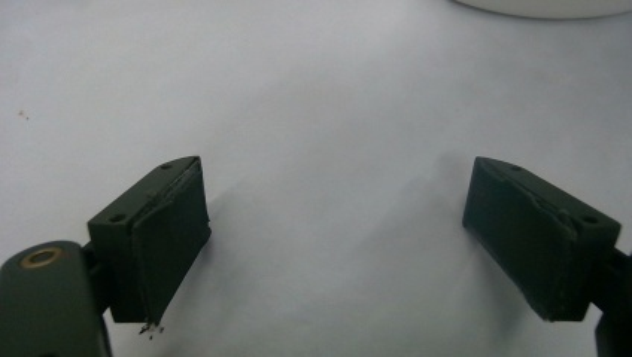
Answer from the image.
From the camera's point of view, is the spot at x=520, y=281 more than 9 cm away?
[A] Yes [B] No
B
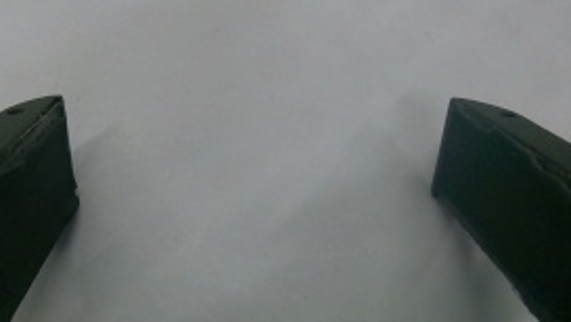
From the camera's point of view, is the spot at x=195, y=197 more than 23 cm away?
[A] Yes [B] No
B
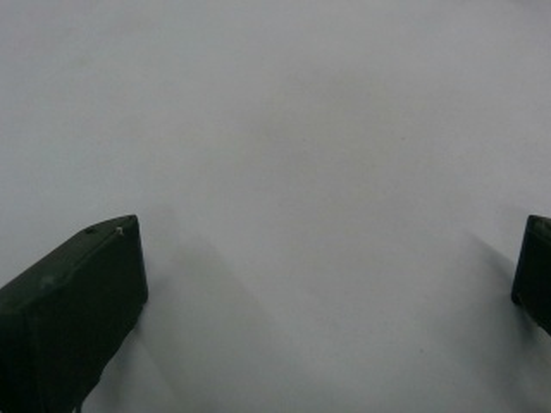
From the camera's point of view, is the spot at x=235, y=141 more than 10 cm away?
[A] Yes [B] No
A
